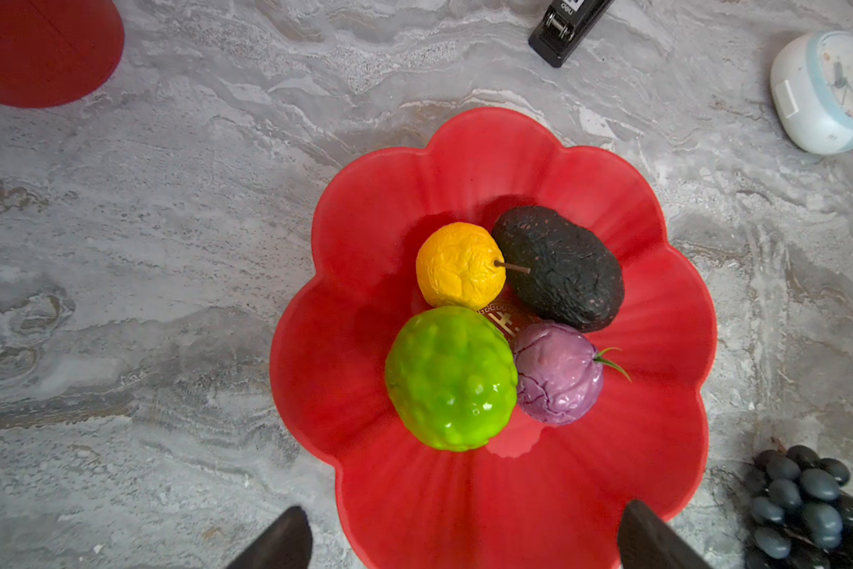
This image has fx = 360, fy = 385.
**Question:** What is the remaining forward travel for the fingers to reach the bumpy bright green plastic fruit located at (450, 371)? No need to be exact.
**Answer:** Close to 8 centimeters.

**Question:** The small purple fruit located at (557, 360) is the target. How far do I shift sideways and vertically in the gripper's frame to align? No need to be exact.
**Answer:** The gripper should go 5 centimeters to the right and 2 centimeters down.

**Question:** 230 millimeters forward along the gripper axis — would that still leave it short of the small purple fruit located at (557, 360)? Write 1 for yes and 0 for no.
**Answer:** 0

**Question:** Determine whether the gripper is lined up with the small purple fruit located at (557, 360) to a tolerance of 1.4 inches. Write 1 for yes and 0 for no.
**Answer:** 0

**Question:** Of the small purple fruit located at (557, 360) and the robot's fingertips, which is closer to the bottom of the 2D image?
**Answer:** The robot's fingertips are closer to the bottom edge than the small purple fruit located at (557, 360).

